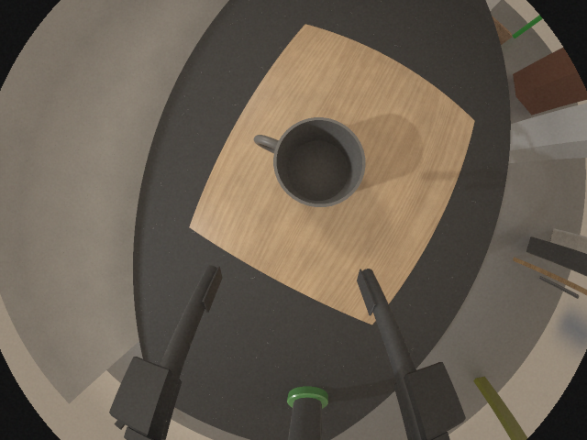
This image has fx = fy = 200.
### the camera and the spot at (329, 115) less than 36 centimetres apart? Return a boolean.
True

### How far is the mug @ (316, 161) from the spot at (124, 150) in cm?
53.9

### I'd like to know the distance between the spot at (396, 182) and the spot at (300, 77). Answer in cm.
20.8

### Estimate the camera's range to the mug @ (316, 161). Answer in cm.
25.5

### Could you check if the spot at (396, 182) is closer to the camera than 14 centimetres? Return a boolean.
False

